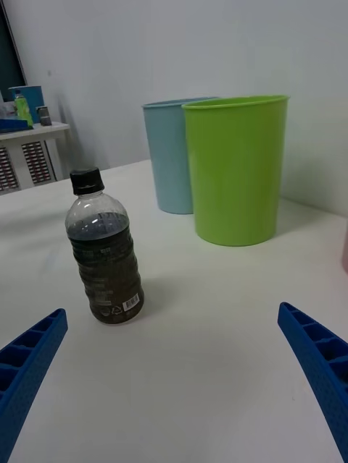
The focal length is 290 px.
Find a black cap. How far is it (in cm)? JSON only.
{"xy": [88, 181], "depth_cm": 28.1}
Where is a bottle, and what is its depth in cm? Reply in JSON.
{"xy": [101, 239], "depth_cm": 29.0}
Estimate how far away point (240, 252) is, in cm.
46.3
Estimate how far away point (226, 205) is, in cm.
45.1
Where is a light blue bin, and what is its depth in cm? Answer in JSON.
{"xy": [164, 126], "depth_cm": 53.8}
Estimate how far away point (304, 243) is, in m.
0.47
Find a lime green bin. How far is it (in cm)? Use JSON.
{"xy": [235, 160], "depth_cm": 41.3}
